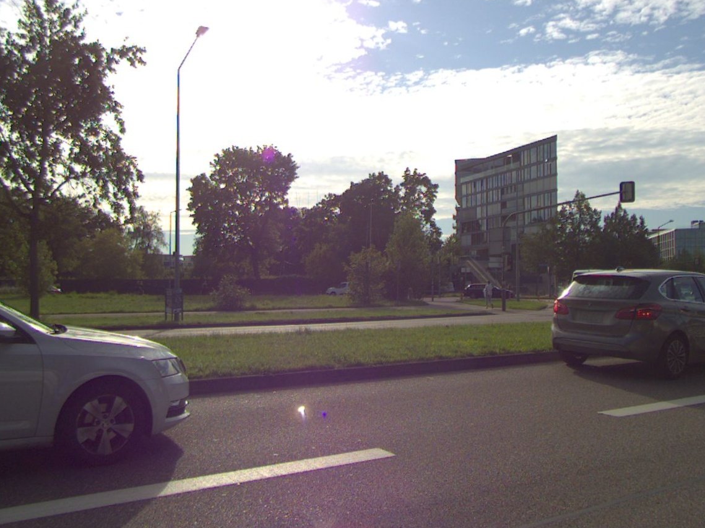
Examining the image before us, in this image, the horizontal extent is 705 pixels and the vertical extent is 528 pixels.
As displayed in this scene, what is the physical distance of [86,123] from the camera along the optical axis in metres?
19.6

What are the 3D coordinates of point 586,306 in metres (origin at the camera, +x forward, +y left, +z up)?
(9.66, -3.54, -0.62)

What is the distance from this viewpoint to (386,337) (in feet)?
37.2

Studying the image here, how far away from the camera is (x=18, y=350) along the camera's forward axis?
415 cm

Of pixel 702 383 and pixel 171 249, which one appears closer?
pixel 702 383

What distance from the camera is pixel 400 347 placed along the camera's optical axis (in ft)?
32.0

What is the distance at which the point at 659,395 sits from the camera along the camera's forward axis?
25.4ft

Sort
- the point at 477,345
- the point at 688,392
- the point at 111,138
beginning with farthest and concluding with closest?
the point at 111,138
the point at 477,345
the point at 688,392

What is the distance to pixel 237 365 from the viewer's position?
7.92m

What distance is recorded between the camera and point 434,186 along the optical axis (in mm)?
78900

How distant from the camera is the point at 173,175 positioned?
75.2ft

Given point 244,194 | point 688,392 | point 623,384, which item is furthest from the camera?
point 244,194

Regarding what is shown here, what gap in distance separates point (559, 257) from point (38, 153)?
72508 millimetres

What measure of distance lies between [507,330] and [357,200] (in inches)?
2617

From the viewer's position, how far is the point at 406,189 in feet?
252

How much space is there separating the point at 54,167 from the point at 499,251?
24.2 metres

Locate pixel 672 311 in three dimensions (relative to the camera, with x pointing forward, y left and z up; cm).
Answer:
(926, -459, -66)

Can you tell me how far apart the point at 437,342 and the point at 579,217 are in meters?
77.9

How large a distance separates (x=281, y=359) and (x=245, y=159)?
73.1 meters

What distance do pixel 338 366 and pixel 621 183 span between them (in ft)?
86.9

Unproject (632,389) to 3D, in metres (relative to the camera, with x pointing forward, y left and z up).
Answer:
(8.63, -3.76, -1.64)

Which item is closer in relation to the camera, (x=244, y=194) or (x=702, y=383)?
(x=702, y=383)

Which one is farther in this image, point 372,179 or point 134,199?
point 372,179
